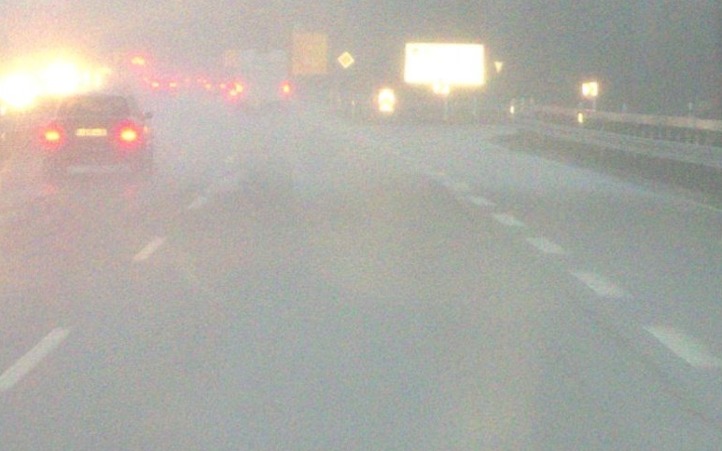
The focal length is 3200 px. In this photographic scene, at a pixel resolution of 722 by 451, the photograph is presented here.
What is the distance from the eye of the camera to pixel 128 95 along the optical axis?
50635 mm

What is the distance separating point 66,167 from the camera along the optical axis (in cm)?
5067

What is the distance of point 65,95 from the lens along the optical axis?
50.6 metres

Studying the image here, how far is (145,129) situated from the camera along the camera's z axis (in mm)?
50721
